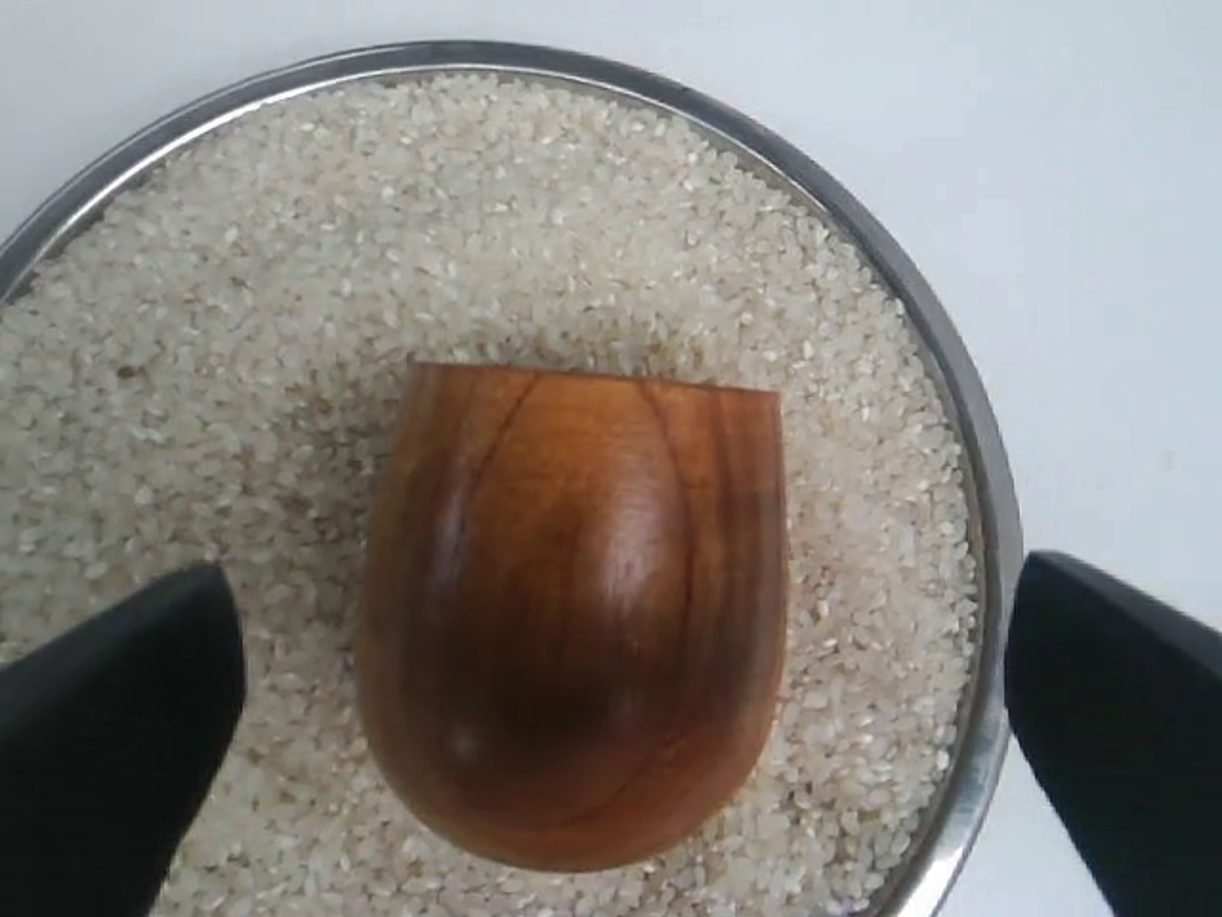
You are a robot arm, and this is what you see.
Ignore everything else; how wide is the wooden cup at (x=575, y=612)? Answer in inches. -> Best guess: 2.6 inches.
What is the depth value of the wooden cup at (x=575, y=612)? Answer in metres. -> Depth: 0.130 metres.
